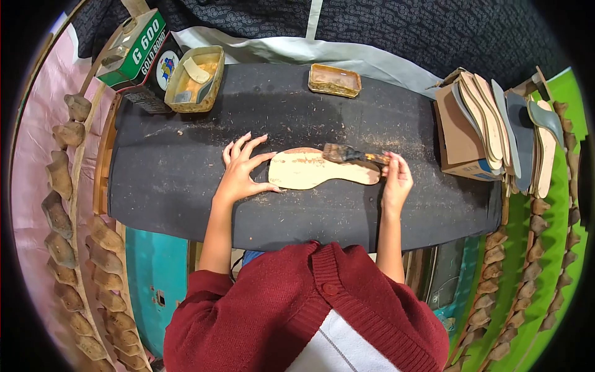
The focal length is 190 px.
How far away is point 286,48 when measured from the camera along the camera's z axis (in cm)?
53.8

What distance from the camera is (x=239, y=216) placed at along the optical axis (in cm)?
38.2

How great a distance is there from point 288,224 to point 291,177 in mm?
99

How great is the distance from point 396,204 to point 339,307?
230 mm

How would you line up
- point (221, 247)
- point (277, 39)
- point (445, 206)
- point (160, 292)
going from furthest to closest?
point (160, 292) → point (277, 39) → point (445, 206) → point (221, 247)

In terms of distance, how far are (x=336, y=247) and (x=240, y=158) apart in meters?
0.234

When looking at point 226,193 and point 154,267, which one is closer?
point 226,193

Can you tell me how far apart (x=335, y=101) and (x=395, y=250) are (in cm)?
37.1

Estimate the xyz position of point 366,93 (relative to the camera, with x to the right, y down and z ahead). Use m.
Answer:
(0.168, -0.239, 0.442)

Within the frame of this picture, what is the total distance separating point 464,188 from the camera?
456 millimetres

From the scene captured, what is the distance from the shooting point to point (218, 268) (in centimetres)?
32.1

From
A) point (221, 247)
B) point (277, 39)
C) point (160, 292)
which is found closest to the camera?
point (221, 247)

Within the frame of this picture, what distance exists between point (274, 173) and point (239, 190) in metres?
0.079

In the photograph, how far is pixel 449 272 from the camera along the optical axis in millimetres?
681

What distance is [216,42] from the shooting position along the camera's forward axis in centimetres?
50.1

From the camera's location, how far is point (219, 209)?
1.096 ft

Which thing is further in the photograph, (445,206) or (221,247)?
(445,206)

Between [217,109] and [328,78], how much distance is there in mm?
290

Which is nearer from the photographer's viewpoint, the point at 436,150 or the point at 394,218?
the point at 394,218

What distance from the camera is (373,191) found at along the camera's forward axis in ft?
1.366

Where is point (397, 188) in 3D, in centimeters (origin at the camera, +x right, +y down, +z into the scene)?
(18.3, 0.8, 33.6)

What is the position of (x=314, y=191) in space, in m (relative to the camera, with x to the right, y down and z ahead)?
(0.027, 0.016, 0.403)

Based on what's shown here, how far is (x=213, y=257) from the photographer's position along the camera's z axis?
325mm
